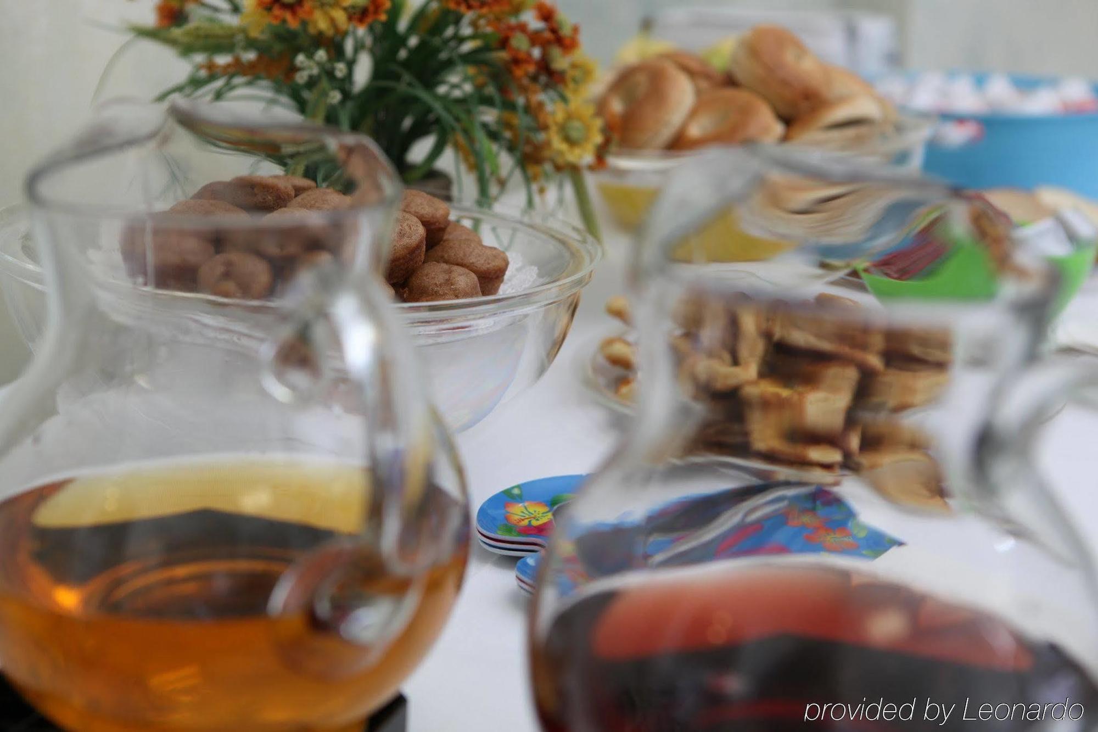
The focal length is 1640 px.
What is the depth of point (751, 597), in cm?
54.4
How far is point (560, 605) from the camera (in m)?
0.528
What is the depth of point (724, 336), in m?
0.509
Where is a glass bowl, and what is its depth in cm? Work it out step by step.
Position in the image: (656, 167)
Edges: (604, 204), (923, 154)
Size in the image = sqrt((923 - 604)**2 + (204 - 154)**2) = 323 px
True size ~ 25.0 cm
Depth = focal length * true size / size in the image = 1640 * 25.0 / 323 = 126.9 cm
